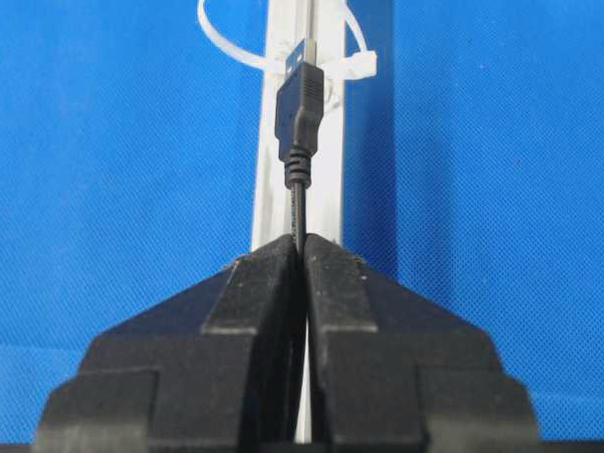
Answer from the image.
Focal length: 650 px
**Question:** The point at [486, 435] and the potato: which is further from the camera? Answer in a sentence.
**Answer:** I can't find the potato in this picture.

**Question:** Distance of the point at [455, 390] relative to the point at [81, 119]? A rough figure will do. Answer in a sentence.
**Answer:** It's about 21 cm.

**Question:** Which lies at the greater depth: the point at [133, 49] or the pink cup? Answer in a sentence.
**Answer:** I can't tell, because I don't see any pink cup.

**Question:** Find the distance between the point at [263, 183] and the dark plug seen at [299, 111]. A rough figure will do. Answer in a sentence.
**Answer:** It's about 7 cm.

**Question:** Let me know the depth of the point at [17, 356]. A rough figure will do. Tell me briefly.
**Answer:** Looks like 22 cm.

